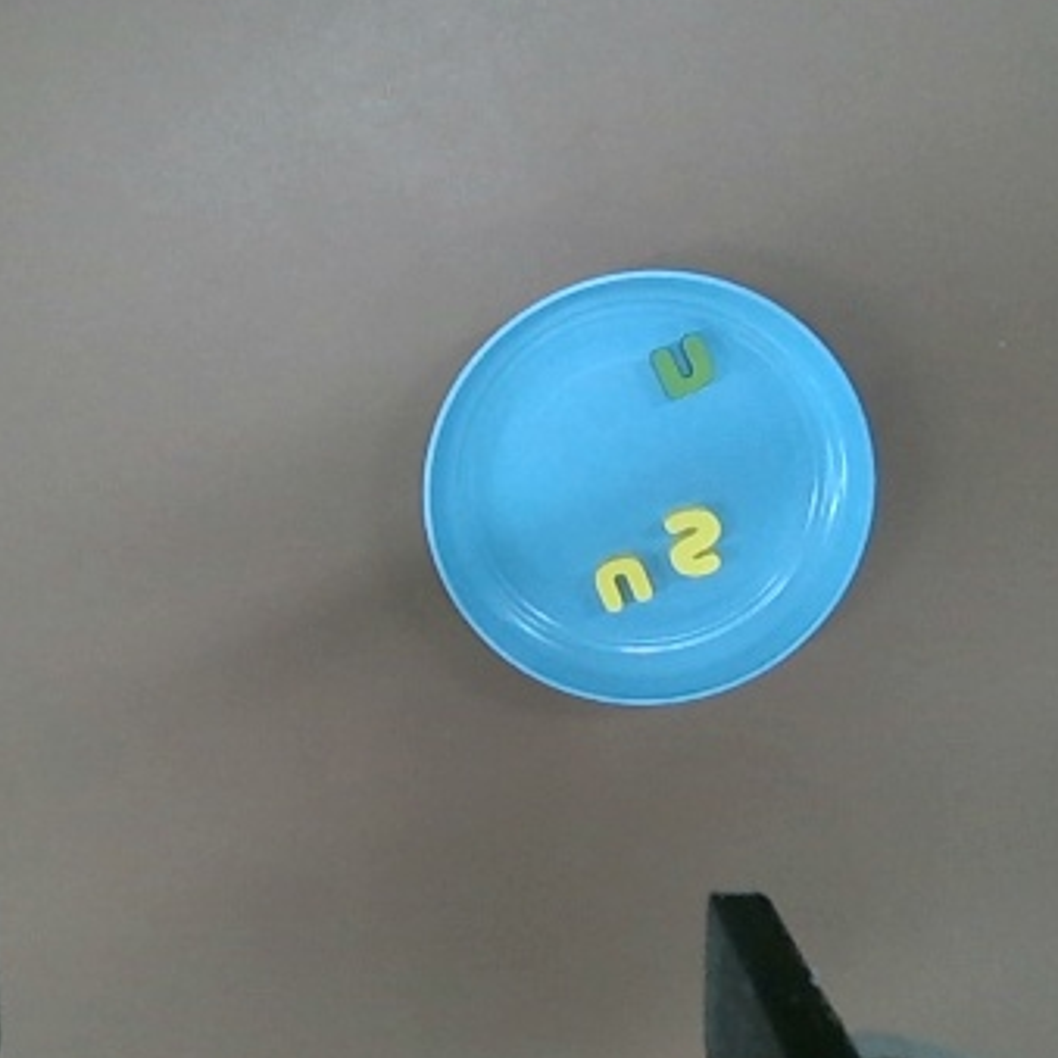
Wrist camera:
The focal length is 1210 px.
With col = 1 - int(2 * x / width), which index would the yellow letter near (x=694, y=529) get, column 1 or column 0?
Answer: column 0
To tow the yellow letter further from the centre of the photo, which side of it should the rope be tied to, left or right?
Answer: right
